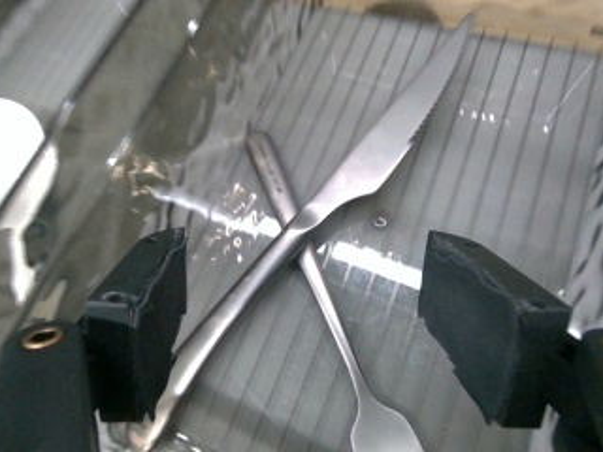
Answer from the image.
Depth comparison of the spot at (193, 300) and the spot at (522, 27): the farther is the spot at (522, 27).
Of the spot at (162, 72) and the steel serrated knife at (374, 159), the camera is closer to the spot at (162, 72).
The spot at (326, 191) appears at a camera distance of 7.3 inches.
